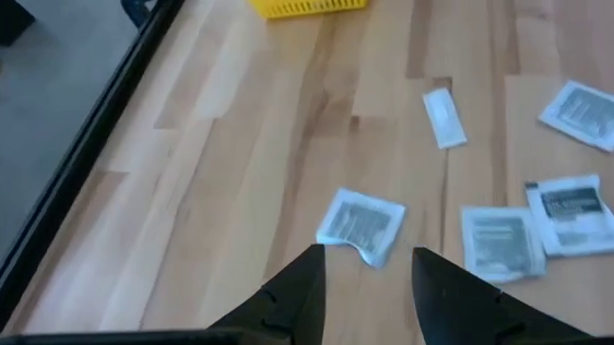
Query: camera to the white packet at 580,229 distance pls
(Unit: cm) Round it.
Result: 23 centimeters
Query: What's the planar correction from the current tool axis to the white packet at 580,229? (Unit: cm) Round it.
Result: right: 15 centimeters, down: 4 centimeters
